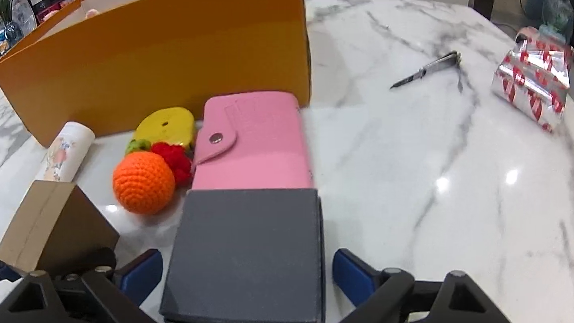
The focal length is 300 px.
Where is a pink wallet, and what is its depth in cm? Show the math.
Position in the image: (250, 141)
Edges: (196, 141), (304, 139)
Size in pixels = √((304 - 196)² + (141 - 139)²) = 108 px
Real size ≈ 7.6 cm
Distance = focal length · real size / size in pixels = 300 · 7.6 / 108 = 21.1 cm
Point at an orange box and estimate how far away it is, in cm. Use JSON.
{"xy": [183, 32], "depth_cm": 19.5}
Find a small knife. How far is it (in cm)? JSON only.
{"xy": [452, 59], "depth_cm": 26.0}
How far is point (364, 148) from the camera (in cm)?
21.1
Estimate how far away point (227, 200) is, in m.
0.157
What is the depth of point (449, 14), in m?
0.371
